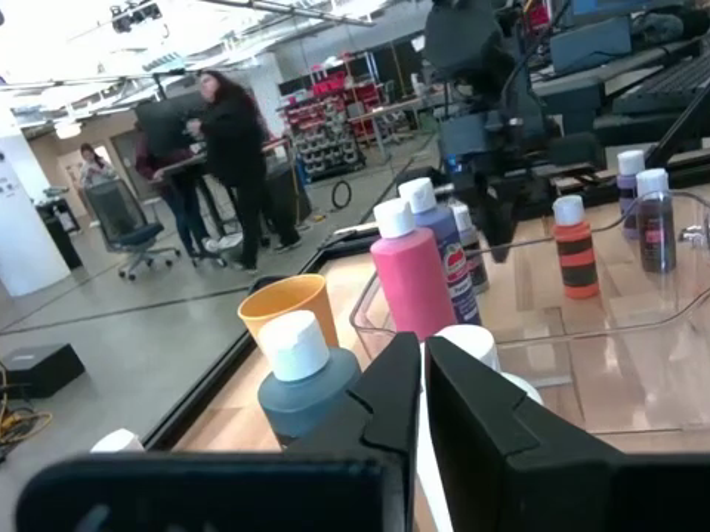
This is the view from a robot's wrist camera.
**Question:** Scanning the image from left to right, is the cup near column 292, row 294 passed before the pink bottle near column 404, row 251?
**Answer:** Yes

**Question:** Which sideways nudge to the cup near column 292, row 294 is the risky one with the blue bottle near column 434, row 215 nearby, left or right from the camera's view?
**Answer:** Right

